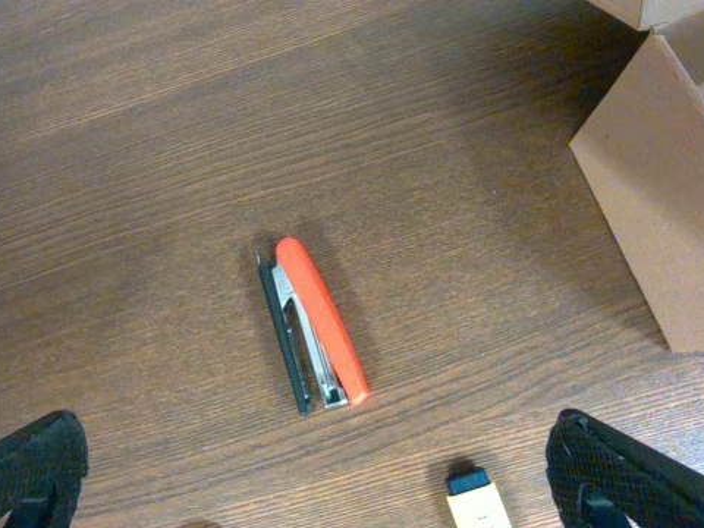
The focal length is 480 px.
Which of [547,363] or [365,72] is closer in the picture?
[547,363]

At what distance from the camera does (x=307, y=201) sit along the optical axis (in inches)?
12.21

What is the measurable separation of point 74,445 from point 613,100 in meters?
0.265

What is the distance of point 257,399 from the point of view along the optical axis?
0.285m

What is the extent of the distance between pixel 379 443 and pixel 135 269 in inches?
7.58

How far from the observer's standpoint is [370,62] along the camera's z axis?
0.329 meters

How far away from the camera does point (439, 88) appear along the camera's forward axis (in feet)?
1.050

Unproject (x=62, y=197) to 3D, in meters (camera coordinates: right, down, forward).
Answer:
(-0.209, -0.048, 0.328)

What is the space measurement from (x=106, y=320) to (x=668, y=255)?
32.7 centimetres

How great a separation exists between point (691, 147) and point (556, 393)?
14.0 centimetres

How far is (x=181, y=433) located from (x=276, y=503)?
7.1cm

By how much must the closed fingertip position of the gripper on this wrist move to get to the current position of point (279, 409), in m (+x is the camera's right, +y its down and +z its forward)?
(-0.036, 0.053, 0.187)

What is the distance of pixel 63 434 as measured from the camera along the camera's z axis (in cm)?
8.5

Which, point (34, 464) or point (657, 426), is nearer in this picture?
point (34, 464)

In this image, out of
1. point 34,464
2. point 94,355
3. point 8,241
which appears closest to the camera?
point 34,464

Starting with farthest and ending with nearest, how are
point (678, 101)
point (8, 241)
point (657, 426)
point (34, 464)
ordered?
point (8, 241)
point (657, 426)
point (678, 101)
point (34, 464)

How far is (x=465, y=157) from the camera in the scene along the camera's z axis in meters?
0.307

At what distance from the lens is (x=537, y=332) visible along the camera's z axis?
279 millimetres

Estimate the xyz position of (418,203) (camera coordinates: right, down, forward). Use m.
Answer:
(0.041, -0.038, 0.303)

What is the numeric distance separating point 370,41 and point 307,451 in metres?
0.273

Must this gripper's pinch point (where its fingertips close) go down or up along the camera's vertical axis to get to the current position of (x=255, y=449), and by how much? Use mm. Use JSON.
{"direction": "down", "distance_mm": 76}

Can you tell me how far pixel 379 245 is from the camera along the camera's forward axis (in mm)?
299

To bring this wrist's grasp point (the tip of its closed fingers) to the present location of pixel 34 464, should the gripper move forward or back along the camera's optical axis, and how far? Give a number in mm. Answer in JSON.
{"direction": "back", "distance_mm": 19}

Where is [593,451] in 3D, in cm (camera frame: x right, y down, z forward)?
(4.1, 3.2, 8.3)

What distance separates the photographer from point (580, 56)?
0.316m

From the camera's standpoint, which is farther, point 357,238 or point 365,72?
point 365,72

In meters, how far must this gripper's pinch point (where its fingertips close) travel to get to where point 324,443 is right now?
0.194
